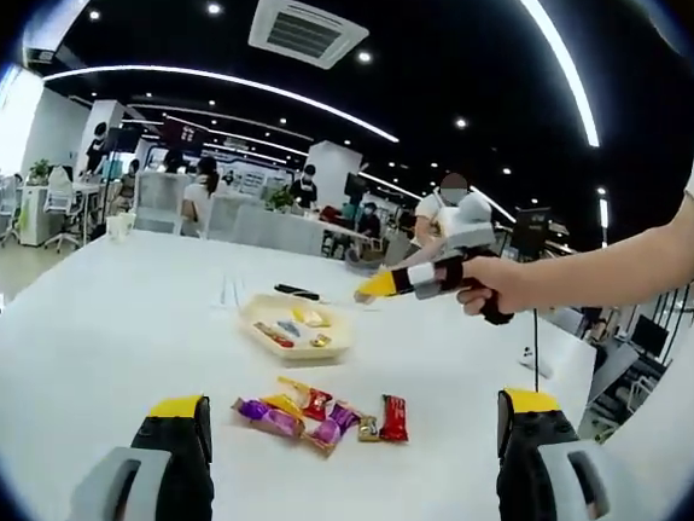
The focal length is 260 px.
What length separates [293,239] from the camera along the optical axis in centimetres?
126.4

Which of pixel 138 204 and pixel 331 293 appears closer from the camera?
pixel 331 293

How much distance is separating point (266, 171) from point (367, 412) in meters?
5.94

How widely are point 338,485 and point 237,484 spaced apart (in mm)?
98

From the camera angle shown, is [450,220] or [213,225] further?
[213,225]

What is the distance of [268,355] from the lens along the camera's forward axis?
36.7 cm

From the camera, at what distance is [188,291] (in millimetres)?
480

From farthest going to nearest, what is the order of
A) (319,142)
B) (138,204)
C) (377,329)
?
1. (319,142)
2. (138,204)
3. (377,329)

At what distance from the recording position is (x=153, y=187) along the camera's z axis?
5.143ft

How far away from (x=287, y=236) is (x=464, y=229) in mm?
1048

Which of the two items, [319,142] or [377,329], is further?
[319,142]

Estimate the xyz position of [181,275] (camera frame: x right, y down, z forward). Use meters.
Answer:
(-0.418, 0.030, 0.548)

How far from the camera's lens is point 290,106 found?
4.40 m

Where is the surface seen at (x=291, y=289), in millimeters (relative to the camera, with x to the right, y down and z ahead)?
(-144, 74, 647)

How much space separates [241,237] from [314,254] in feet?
1.34

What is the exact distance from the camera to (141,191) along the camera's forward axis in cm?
149.3

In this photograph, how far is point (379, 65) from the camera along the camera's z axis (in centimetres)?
249.0

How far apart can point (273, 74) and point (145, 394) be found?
404.1 cm

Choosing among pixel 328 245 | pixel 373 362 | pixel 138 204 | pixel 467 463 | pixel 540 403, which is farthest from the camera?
pixel 328 245

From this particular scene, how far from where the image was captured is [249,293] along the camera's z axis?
0.58 meters

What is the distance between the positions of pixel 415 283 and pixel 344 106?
13.895ft

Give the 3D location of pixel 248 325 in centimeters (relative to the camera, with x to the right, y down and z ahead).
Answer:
(-16.4, 10.5, 38.9)

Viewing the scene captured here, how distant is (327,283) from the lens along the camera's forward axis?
33.12 inches
